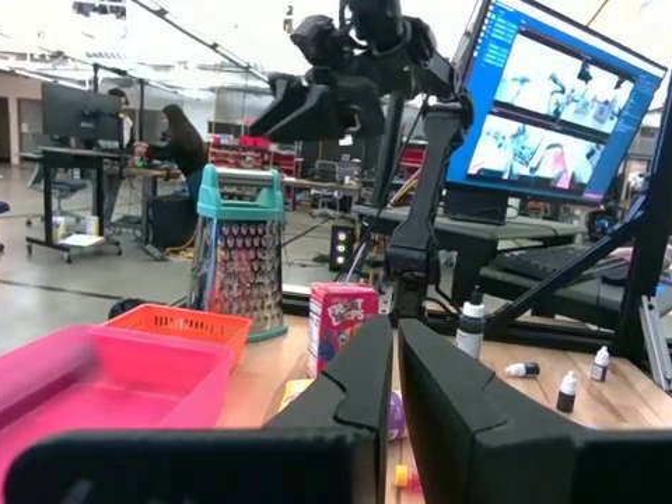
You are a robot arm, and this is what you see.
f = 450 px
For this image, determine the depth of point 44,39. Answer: About 171.8 in
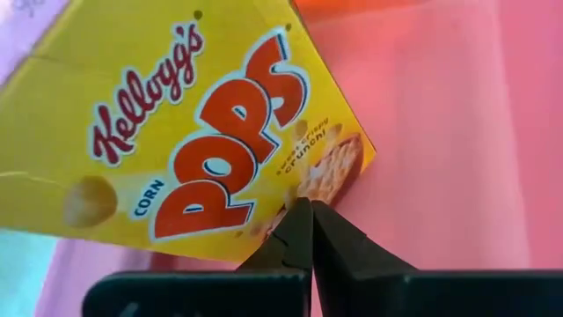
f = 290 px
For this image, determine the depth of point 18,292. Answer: About 7.8 in
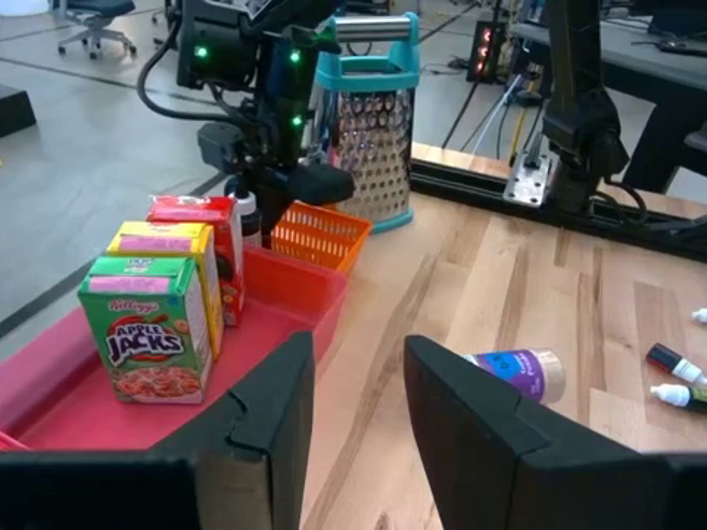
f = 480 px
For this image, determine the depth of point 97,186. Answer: About 91.4 in
